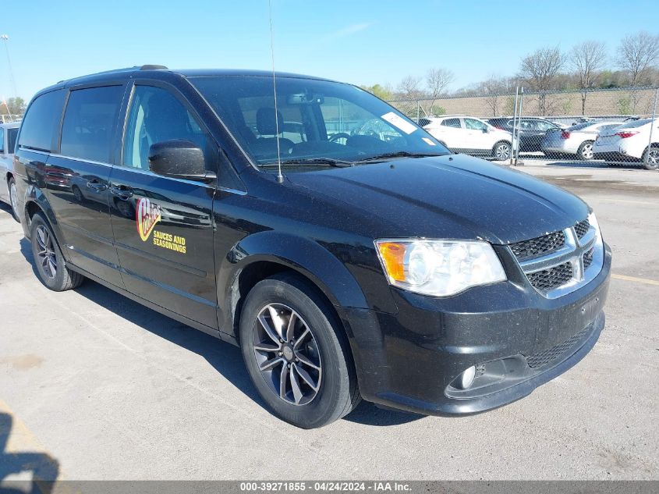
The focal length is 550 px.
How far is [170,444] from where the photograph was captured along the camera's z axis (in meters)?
2.80

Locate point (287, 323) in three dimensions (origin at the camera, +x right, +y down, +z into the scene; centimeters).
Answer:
(-22, 40, 283)

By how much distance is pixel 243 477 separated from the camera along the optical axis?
8.28ft

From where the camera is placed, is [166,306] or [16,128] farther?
[16,128]

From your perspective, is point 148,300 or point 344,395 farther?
point 148,300

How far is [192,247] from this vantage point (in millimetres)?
3199

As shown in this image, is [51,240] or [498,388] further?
[51,240]

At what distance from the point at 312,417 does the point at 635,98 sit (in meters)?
37.7

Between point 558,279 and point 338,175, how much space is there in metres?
1.21

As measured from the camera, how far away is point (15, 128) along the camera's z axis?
367 inches

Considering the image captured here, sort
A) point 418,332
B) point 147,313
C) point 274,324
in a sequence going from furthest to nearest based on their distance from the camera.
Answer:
point 147,313 > point 274,324 > point 418,332

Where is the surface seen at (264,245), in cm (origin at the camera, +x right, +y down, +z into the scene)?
(-32, -1, 273)

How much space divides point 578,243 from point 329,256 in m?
1.26

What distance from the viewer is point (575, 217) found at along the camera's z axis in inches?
111

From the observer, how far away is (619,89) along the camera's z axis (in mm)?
14344

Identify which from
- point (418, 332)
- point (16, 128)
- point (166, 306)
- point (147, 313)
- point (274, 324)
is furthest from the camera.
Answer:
point (16, 128)

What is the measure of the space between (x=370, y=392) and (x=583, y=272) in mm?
1224

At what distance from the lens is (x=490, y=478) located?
2.44 metres

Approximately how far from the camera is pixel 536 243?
2.51 m

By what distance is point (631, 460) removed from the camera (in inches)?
99.1

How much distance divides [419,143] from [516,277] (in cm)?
173

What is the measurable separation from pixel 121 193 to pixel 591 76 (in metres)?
54.7

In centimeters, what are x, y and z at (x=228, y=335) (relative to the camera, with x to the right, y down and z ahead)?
(-59, 52, 319)
